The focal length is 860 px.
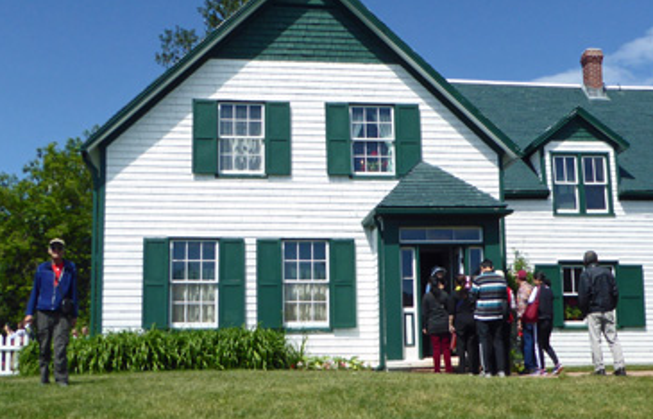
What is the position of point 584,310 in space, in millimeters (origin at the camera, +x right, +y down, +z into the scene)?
(3856, 1513, 12679)

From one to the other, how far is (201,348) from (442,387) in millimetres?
7214

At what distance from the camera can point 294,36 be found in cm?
1879

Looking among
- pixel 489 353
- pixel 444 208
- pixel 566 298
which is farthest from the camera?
pixel 566 298

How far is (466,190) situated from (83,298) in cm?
3219

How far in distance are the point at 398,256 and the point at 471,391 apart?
24.4 feet

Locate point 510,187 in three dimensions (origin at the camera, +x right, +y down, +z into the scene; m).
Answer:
(4.48, -0.54, 20.68)

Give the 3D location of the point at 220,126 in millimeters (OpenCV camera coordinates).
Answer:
(-2236, -1772, 18475)

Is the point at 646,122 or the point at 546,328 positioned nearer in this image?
the point at 546,328

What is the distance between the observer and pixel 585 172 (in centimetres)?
2115

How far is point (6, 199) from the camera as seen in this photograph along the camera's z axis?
150 feet

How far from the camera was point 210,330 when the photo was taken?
1703cm

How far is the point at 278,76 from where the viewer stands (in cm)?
1864

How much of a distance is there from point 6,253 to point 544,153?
106 ft

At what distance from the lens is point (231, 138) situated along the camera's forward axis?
18.4 m

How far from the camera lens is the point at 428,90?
19.1 m

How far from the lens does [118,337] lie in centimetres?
1637

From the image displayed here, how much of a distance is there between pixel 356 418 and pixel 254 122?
1099 centimetres

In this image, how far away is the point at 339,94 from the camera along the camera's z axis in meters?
18.8

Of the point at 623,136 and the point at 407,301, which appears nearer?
the point at 407,301

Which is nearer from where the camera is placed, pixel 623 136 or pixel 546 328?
pixel 546 328

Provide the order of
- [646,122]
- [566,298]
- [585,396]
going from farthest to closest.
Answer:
1. [646,122]
2. [566,298]
3. [585,396]

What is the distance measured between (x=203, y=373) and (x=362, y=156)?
673 centimetres
